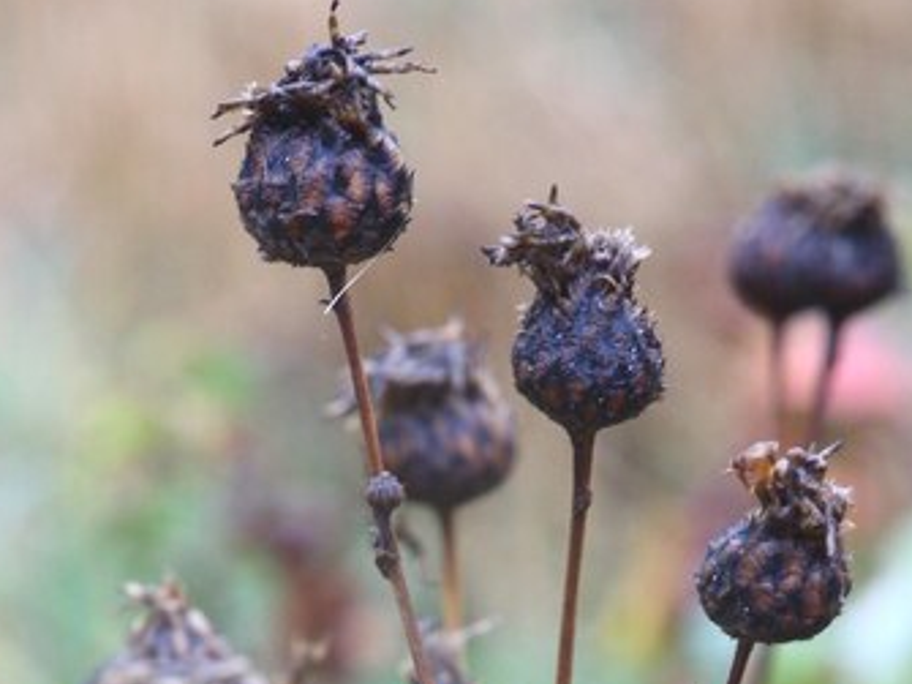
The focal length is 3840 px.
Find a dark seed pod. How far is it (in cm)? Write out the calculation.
Position in the image: (322, 156)
Edges: (314, 265), (336, 4)
Size in pixels = √((336 − 314)² + (265 − 4)²) = 262 px
Actual size ≈ 2.6 cm
Depth = focal length × actual size ÷ size in pixels = 3840 × 2.6 ÷ 262 = 38.1 cm
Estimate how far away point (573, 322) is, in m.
0.375
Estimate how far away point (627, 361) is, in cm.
37.3
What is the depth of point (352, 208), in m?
0.372
